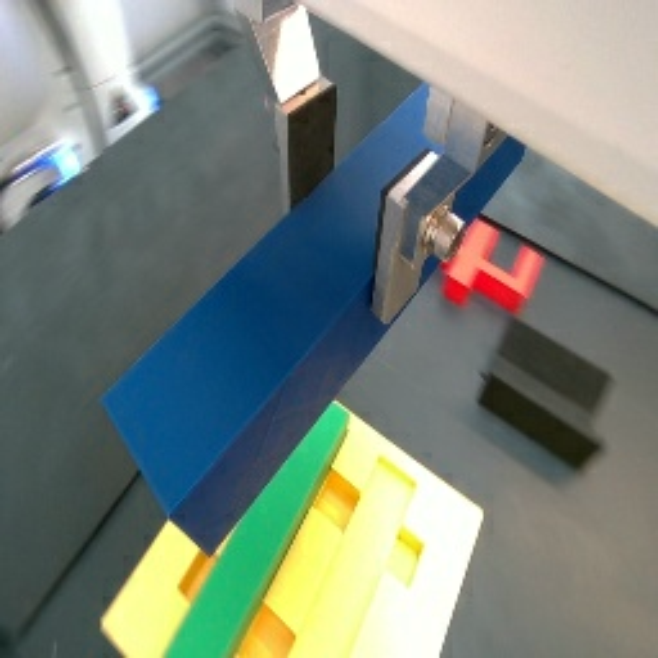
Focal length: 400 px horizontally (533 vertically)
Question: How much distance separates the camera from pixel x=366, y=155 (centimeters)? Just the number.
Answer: 17.7

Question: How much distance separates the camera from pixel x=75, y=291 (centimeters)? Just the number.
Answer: 38.4

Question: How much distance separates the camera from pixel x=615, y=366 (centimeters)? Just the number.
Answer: 49.3

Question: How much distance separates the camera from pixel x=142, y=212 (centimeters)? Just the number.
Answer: 42.5

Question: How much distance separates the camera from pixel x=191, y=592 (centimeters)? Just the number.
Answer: 34.6

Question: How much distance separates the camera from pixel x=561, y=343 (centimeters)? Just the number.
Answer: 50.8

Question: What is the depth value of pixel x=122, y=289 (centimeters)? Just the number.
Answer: 41.0

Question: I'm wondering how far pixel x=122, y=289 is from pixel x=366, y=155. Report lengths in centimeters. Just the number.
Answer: 32.5

